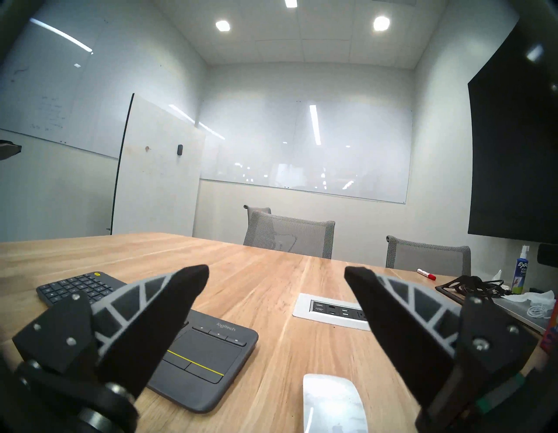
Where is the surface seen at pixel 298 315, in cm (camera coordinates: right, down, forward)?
(4.2, 19.4, 38.2)

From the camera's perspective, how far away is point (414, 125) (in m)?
2.41

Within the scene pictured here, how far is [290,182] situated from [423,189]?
1.55 meters

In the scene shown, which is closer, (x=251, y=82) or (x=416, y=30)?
(x=416, y=30)

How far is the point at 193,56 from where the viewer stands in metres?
2.79

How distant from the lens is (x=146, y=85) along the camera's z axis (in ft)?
7.01

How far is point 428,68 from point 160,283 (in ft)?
10.09

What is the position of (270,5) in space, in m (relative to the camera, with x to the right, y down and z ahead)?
(-0.061, -2.203, 1.926)

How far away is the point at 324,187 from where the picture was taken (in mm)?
2721

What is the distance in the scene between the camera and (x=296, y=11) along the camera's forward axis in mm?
1961

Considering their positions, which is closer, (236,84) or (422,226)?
(422,226)

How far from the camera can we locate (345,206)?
265.1 cm

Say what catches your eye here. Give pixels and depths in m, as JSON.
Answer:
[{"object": "keyboard", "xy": [196, 357], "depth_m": 0.213}, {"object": "mouse", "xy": [333, 403], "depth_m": 0.165}]

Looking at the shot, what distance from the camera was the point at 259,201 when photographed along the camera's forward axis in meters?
2.91

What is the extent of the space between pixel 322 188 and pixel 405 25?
2085 mm

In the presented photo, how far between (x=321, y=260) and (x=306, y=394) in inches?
29.34

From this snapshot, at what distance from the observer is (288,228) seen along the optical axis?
111.2 centimetres

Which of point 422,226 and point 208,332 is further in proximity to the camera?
point 422,226
